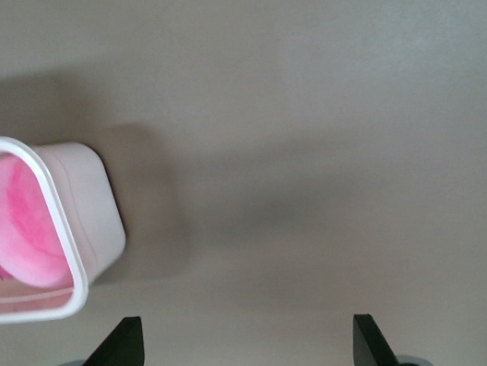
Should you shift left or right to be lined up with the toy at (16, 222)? Going by the photo, left.
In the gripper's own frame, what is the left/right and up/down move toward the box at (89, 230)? Shift 22.9 cm left and 2.8 cm down.
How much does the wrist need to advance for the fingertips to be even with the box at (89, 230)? 30.9 cm ahead.
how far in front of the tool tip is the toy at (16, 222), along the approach I'd say 27.7 cm.
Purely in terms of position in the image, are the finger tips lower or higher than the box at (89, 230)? The finger tips are lower in the image.
